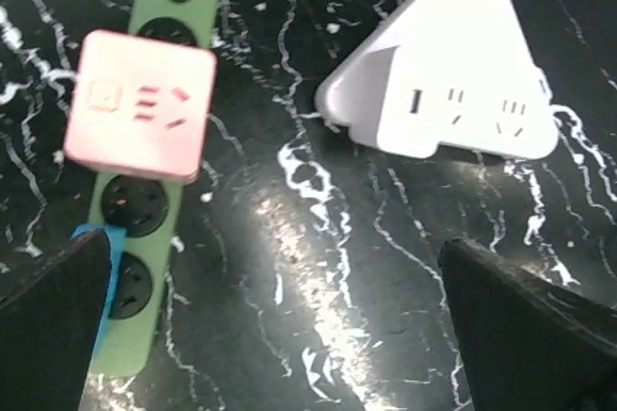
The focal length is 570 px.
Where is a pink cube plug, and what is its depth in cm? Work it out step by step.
Position in the image: (141, 103)
Edge pixels: (73, 95), (205, 118)
Size in pixels = √((205 − 73)² + (118 − 95)²) = 134 px
Real size ≈ 5.9 cm
Depth = focal length × real size / size in pixels = 570 × 5.9 / 134 = 25.1 cm
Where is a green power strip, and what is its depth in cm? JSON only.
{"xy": [138, 221], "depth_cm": 31.0}
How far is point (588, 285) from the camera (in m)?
0.385
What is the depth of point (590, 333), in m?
0.084
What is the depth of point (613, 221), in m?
0.392
